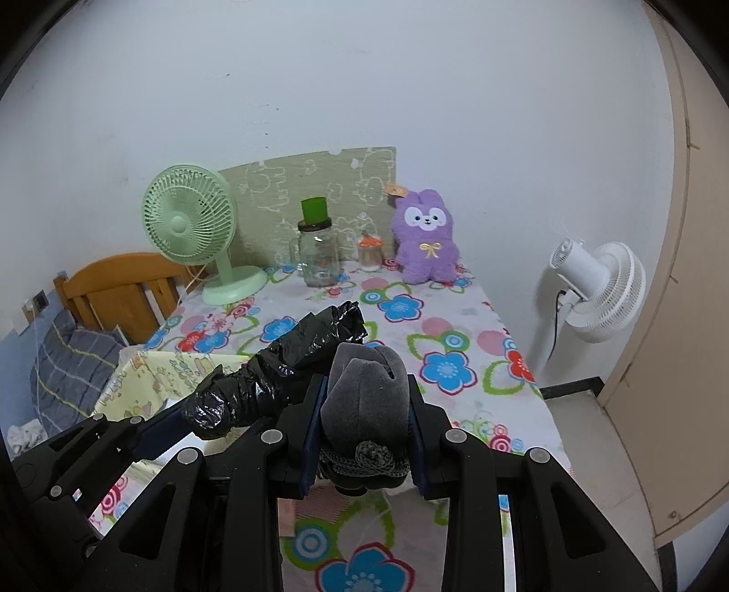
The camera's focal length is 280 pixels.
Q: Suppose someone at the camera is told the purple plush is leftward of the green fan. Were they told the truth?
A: No
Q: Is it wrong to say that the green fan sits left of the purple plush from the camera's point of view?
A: No
